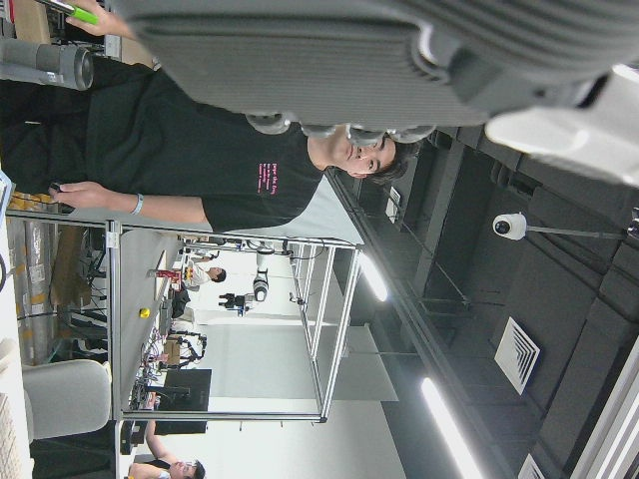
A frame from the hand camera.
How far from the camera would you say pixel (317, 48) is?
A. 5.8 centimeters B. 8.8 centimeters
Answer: B
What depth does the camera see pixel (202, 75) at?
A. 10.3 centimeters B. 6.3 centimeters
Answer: A
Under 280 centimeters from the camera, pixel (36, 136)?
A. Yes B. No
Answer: A
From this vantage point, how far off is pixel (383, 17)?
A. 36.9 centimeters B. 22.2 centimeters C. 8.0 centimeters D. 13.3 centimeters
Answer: C
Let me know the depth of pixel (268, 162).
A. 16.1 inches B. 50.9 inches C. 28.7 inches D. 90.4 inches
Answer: B
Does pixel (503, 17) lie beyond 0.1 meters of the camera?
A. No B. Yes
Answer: A
